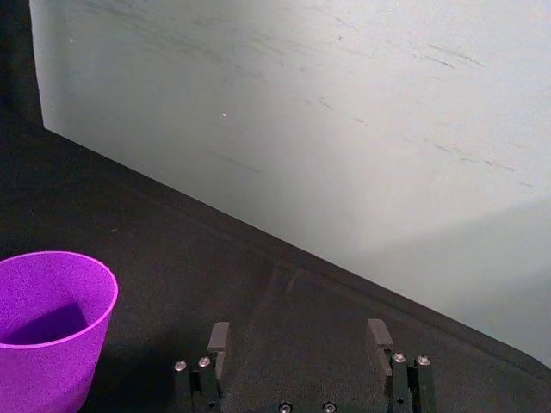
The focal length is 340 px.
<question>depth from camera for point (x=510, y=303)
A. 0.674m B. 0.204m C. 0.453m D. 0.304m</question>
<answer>A</answer>
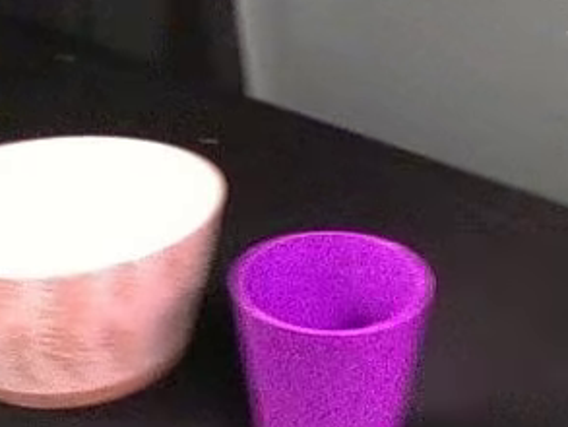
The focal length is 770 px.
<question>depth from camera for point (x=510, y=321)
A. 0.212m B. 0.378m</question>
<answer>B</answer>
